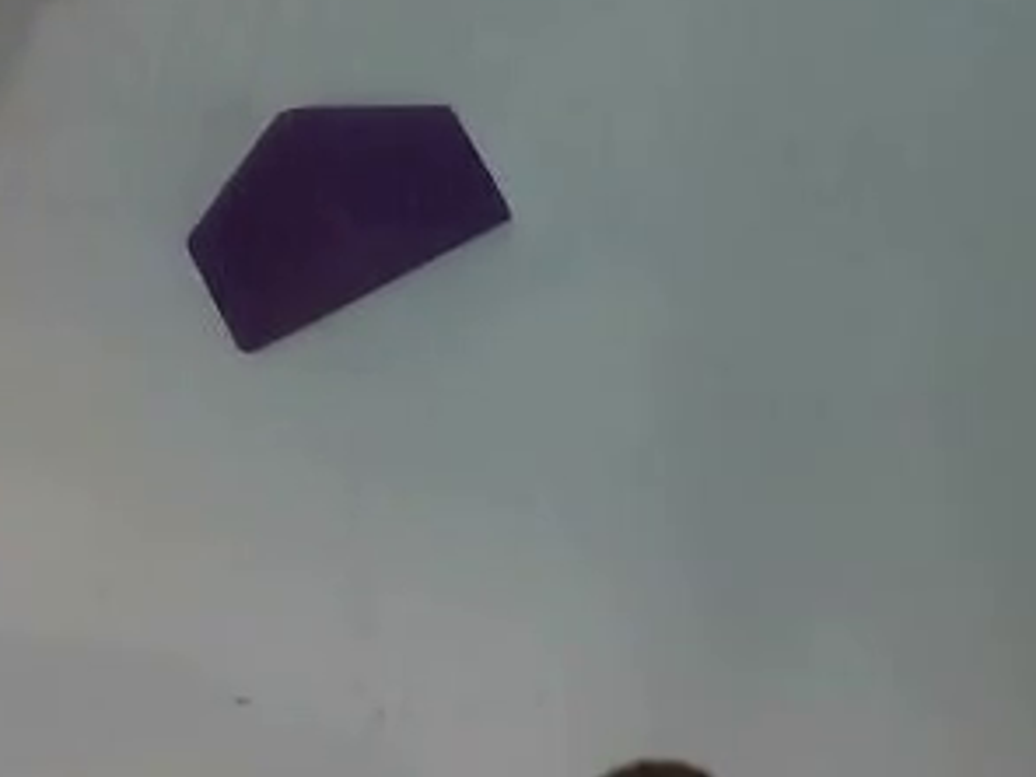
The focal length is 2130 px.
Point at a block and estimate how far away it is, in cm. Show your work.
Pixel: (344, 218)
Endpoints: (200, 269), (463, 132)
Size in the image = √((463 - 200)² + (269 - 132)²) = 297 px
Physical size ≈ 5.8 cm
Distance = focal length × physical size / size in the image = 2130 × 5.8 / 297 = 41.6 cm
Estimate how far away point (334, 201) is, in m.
0.401
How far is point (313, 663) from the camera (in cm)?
39.7
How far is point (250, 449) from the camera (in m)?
0.412
